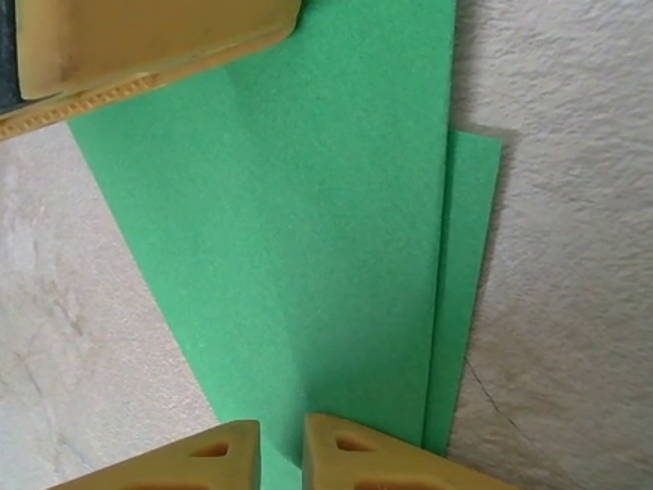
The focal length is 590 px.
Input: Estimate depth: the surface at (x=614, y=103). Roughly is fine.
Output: 2 inches.
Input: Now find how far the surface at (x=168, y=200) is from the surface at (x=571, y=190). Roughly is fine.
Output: 3 inches.
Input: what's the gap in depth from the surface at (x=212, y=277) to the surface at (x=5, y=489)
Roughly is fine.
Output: 4 inches.
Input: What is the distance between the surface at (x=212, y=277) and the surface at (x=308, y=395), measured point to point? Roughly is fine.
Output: 1 inch.
